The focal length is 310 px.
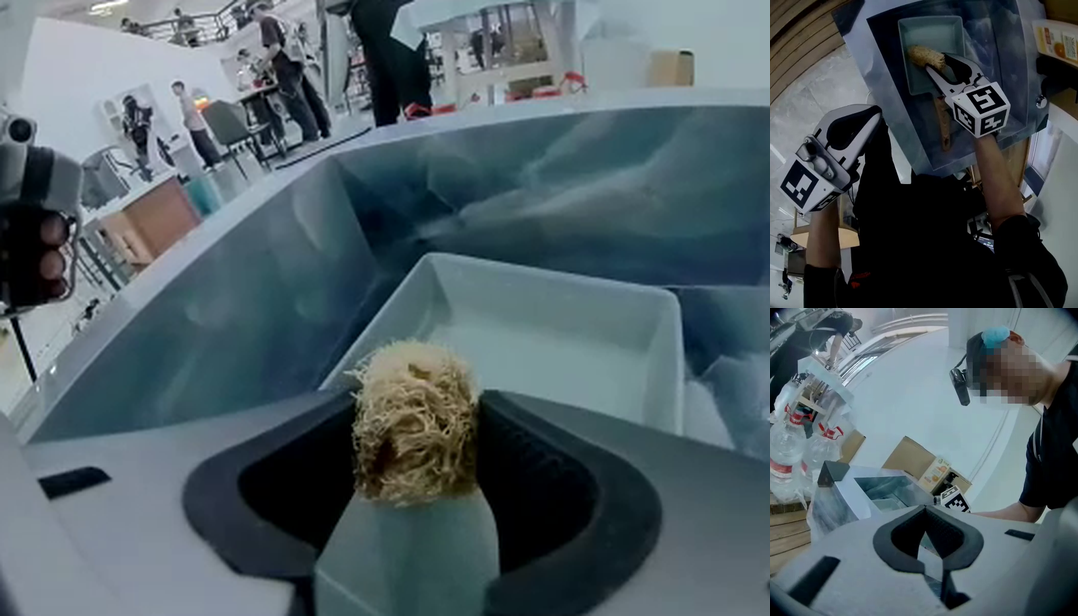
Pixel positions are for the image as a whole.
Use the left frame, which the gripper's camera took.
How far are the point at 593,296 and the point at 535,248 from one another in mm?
55

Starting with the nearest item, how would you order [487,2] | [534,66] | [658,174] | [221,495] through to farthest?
[221,495] < [658,174] < [487,2] < [534,66]

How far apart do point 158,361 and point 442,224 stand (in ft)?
0.597

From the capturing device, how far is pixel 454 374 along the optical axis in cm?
10.1

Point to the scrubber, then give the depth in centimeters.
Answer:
[415, 428], 9.4 centimeters

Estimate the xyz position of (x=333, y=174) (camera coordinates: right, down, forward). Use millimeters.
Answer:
(-38, -94, 207)

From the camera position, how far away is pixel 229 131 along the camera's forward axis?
2.442 m

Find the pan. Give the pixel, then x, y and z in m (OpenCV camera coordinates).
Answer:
(576, 335), at (0.112, 0.020, 0.164)

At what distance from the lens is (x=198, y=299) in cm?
13.9

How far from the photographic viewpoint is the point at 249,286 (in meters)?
0.163

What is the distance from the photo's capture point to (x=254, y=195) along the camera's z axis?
0.180m

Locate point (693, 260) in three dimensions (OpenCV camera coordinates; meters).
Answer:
(0.200, -0.022, 0.142)

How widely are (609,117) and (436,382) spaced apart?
153 mm

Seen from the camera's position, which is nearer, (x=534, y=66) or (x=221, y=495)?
(x=221, y=495)

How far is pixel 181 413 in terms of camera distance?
0.437 feet

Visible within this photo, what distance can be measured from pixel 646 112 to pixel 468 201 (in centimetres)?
11.6

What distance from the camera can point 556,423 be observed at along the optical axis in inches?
2.80

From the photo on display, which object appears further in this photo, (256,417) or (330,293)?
(330,293)

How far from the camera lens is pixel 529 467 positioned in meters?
0.074
